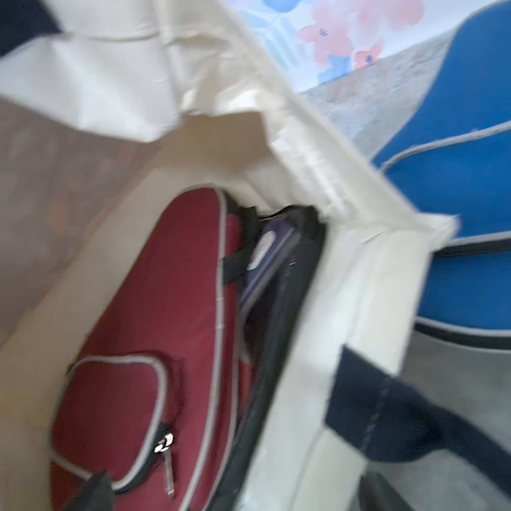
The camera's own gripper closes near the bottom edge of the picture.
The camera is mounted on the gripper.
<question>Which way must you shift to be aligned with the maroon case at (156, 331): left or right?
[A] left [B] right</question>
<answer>A</answer>
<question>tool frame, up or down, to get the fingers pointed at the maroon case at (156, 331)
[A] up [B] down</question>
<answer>B</answer>
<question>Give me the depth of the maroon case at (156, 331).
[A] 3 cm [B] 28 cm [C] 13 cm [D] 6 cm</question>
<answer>B</answer>
